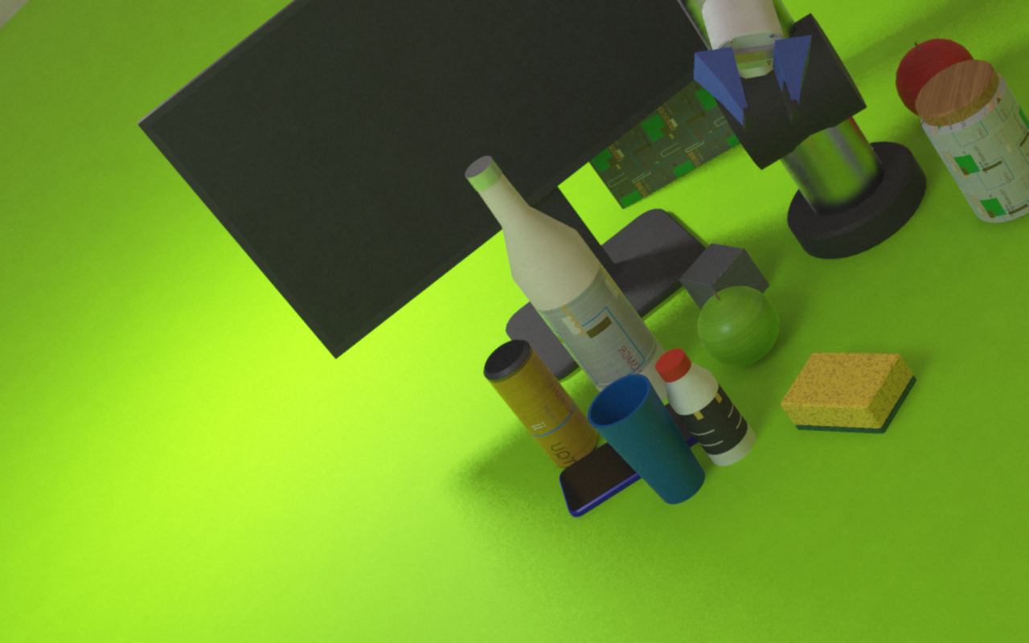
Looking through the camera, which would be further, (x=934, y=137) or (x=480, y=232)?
(x=480, y=232)

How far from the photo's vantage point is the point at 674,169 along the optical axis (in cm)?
239.6

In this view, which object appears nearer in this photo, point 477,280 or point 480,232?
point 480,232

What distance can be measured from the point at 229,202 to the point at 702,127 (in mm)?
553

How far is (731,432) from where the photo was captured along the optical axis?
193.4cm

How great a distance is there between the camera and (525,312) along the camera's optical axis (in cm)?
235.6

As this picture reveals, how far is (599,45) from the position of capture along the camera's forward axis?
2.19m

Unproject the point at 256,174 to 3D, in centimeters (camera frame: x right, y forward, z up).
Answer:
(-25.6, 212.9, 14.7)

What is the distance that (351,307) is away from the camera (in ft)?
7.26

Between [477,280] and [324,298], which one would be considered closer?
[324,298]

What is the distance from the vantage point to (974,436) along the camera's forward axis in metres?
1.78

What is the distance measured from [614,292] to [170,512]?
0.73 metres

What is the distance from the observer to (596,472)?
2050 mm

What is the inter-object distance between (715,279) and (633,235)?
261mm

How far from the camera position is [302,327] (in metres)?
2.67

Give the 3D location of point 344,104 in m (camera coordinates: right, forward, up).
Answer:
(-0.169, 2.130, 0.215)

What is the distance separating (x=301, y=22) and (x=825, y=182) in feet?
1.74

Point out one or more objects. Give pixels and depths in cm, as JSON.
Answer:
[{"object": "jar", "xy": [979, 137], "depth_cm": 192.0}, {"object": "sponge", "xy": [848, 392], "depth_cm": 186.8}]
